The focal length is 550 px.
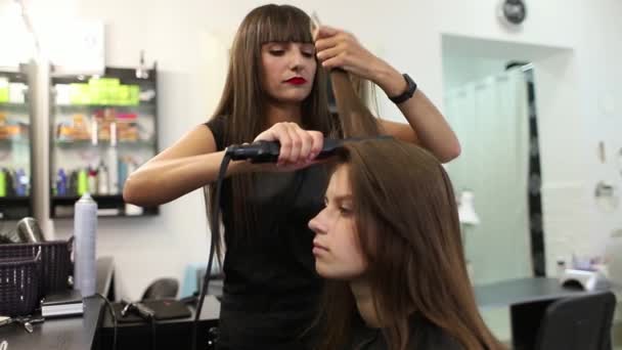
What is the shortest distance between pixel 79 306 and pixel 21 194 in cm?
158

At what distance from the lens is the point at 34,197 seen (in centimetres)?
247

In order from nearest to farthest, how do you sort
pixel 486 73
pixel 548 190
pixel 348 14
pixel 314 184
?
1. pixel 314 184
2. pixel 348 14
3. pixel 548 190
4. pixel 486 73

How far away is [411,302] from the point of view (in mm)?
805

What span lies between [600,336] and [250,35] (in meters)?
1.66

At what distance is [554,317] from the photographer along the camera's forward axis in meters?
1.69

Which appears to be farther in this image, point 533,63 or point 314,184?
point 533,63

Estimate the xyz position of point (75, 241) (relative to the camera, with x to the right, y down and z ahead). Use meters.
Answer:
(-0.57, 0.16, 1.32)

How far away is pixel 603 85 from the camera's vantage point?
145 inches

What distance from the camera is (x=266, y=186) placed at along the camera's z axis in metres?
1.02

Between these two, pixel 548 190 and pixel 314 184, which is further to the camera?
pixel 548 190

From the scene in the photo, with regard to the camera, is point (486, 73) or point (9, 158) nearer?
point (9, 158)

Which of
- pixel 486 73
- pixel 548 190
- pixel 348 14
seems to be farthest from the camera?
pixel 486 73

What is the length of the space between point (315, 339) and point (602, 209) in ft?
10.5

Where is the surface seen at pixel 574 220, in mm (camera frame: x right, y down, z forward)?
(1714, 296, 3559)

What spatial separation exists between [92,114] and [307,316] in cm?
198

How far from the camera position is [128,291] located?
8.52 ft

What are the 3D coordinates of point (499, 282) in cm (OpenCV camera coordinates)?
(101, 58, 294)

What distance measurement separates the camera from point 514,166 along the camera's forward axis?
3.90m

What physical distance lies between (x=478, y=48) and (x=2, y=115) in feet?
9.03

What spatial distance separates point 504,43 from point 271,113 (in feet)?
9.15

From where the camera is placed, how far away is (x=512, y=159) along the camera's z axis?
3.92 m

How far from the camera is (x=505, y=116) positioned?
3951 millimetres
